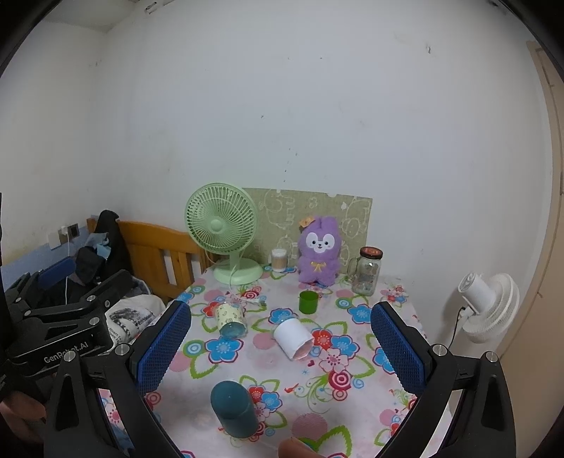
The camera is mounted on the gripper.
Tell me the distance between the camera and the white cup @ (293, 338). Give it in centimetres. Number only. 39.8
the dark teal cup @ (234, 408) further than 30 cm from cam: No
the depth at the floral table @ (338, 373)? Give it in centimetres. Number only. 36.7
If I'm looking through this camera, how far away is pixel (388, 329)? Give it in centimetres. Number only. 8.8
